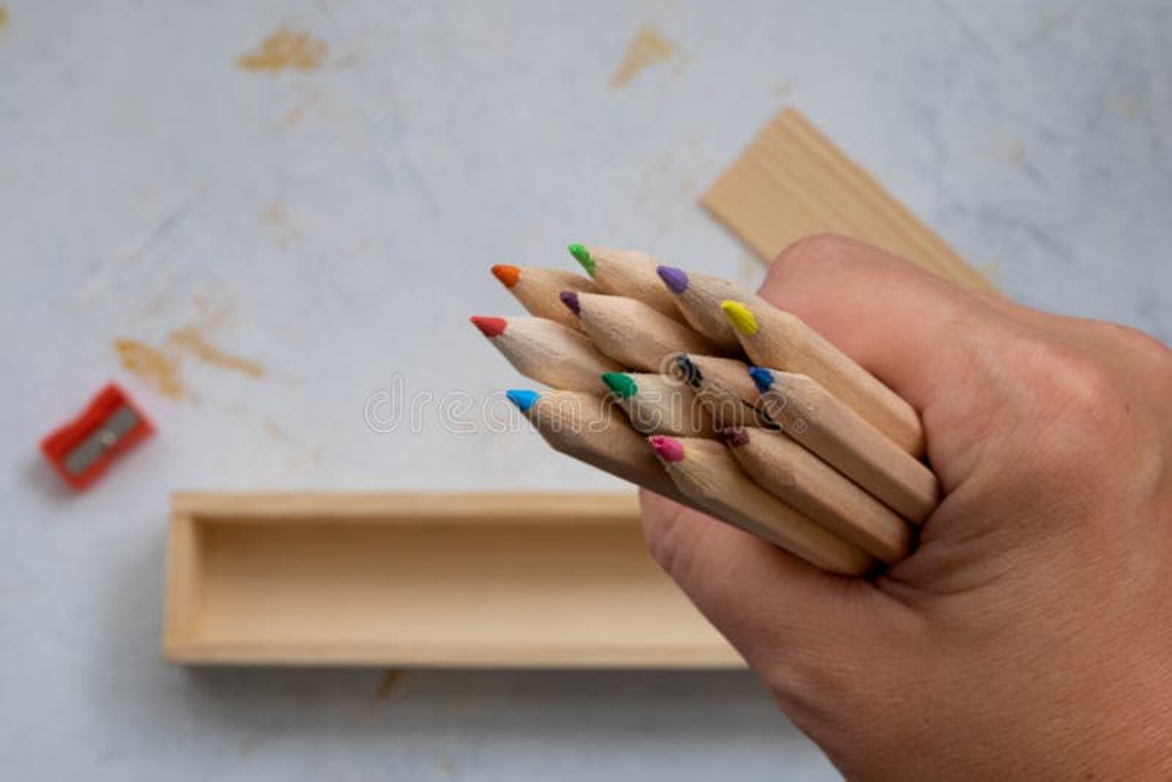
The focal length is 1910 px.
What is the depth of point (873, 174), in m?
0.46
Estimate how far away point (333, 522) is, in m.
0.44
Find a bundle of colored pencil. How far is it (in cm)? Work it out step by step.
Location: (718, 407)
Edges: (494, 271), (929, 513)
Span in pixels = √((929 - 494)² + (513 - 271)²) = 498 px
Actual span ≈ 6.8 cm
Depth = focal length × actual span / span in pixels = 1910 × 6.8 / 498 = 26.1 cm
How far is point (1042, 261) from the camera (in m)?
0.46
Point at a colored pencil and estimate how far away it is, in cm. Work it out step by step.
Location: (752, 503)
Edges: (649, 438), (863, 573)
Span in pixels = √((863 - 649)² + (573 - 438)²) = 253 px
Actual span ≈ 3.5 cm
Depth = focal length × actual span / span in pixels = 1910 × 3.5 / 253 = 26.4 cm
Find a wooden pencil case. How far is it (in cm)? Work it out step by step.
Location: (422, 585)
Edges: (167, 571), (725, 642)
Span in pixels = √((725 - 167)² + (642 - 571)²) = 562 px
Actual span ≈ 13.0 cm
Depth = focal length × actual span / span in pixels = 1910 × 13.0 / 562 = 44.2 cm
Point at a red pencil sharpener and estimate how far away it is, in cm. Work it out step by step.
Location: (95, 437)
Edges: (56, 470), (135, 406)
Span in pixels = √((135 - 56)² + (470 - 406)²) = 102 px
Actual span ≈ 2.5 cm
Depth = focal length × actual span / span in pixels = 1910 × 2.5 / 102 = 46.8 cm
